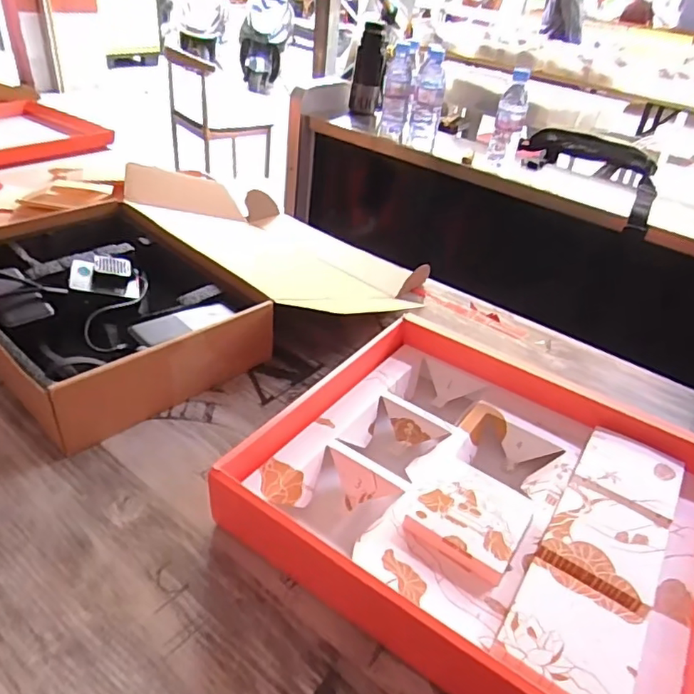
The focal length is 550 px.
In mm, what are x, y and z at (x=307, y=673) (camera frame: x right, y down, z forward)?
(-28, 234, 395)

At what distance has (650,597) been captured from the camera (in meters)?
0.412

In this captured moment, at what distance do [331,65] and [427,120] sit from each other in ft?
4.781

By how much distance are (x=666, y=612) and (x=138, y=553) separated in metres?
0.420

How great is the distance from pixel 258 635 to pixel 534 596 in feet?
0.681

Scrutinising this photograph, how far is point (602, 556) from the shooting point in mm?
436

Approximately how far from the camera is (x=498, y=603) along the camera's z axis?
0.412 meters

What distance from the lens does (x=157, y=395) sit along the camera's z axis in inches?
22.84

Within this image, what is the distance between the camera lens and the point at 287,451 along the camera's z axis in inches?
20.17

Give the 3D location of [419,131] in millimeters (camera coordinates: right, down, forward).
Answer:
(168, -501, 1280)

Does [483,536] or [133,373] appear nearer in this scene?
[483,536]

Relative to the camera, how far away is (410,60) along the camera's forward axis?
4.018 ft

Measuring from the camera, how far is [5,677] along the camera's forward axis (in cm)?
37.6

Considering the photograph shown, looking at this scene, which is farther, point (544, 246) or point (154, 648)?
point (544, 246)

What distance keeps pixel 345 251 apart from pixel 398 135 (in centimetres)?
40.2

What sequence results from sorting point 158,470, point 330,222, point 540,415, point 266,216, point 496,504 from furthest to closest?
point 330,222 → point 266,216 → point 540,415 → point 158,470 → point 496,504

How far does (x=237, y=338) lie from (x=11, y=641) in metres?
0.342

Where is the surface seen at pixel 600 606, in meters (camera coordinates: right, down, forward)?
(0.184, 0.188, 0.400)

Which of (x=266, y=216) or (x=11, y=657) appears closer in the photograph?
(x=11, y=657)

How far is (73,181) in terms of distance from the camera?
3.231 feet

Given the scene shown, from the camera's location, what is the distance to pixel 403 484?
1.621 ft

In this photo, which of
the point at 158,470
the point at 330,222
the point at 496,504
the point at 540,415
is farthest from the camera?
the point at 330,222

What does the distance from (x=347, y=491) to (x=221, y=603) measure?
0.470 feet
